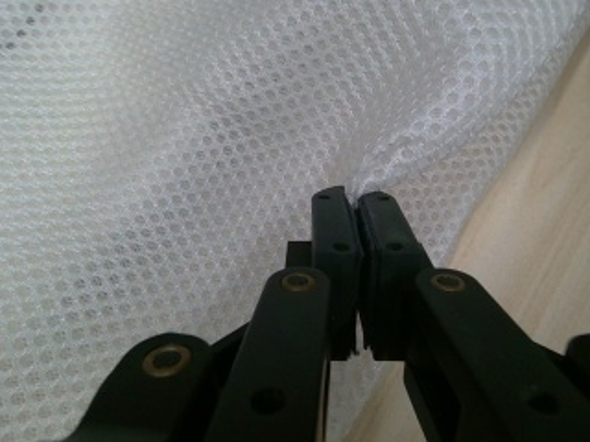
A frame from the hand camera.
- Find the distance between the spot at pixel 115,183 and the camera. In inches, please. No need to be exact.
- 5 inches
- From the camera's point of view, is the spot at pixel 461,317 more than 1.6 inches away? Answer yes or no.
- yes
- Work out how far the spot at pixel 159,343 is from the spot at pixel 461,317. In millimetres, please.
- 47 millimetres
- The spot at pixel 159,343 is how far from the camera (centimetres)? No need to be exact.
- 6 centimetres
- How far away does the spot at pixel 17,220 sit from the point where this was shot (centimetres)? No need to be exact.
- 11 centimetres
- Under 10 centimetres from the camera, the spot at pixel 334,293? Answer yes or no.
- yes
